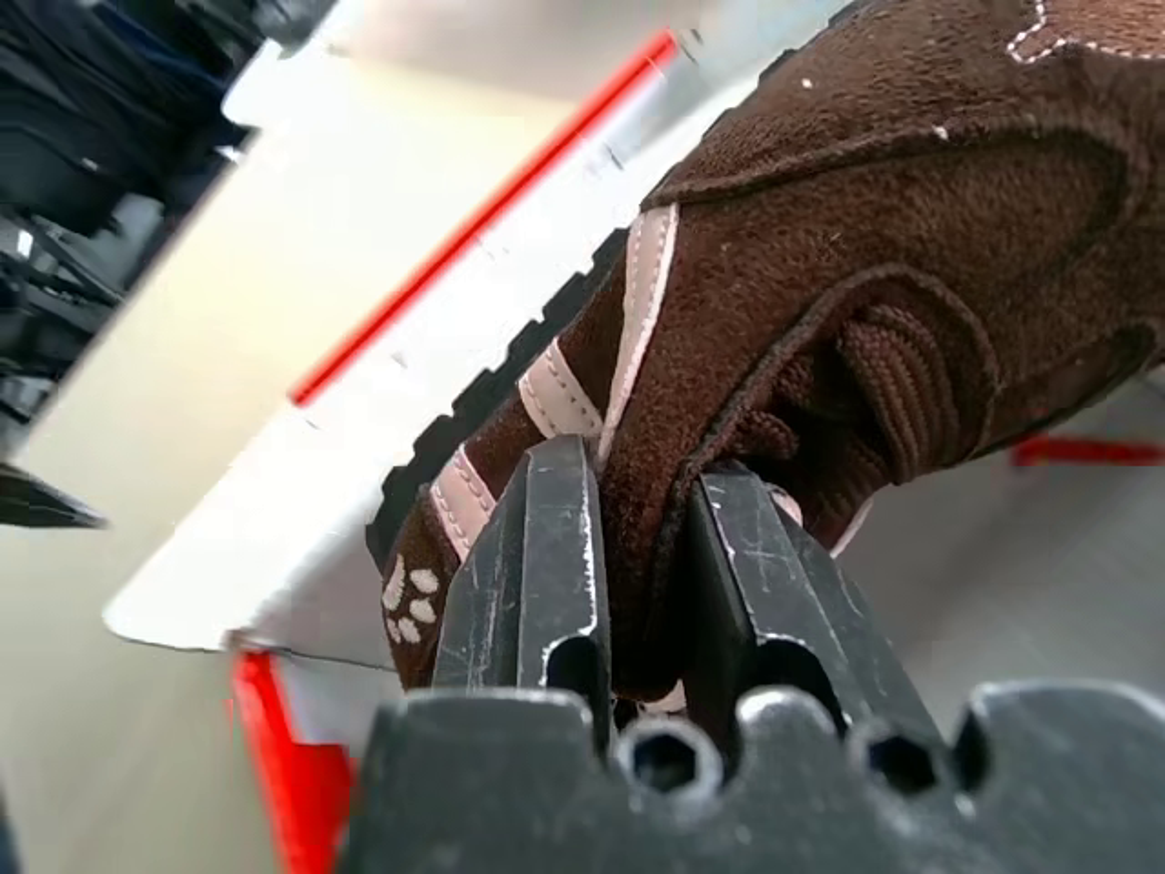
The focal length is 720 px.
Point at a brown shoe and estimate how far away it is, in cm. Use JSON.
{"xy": [900, 264], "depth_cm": 8.7}
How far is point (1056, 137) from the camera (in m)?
0.082
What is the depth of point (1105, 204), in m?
0.084
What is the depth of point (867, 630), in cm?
6.4
